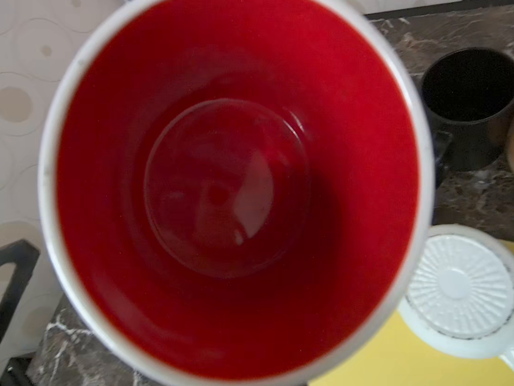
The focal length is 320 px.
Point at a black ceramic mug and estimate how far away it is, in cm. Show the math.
Position in the image: (470, 84)
Endpoints: (463, 49), (486, 165)
Apparent span = sqrt((486 - 463)^2 + (165 - 49)^2) = 118 px
Physical span ≈ 11.5 cm
Depth = focal length * physical span / apparent span = 320 * 11.5 / 118 = 31.2 cm
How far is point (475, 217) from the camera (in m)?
0.328
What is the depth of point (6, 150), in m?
0.555
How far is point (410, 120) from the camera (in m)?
0.068
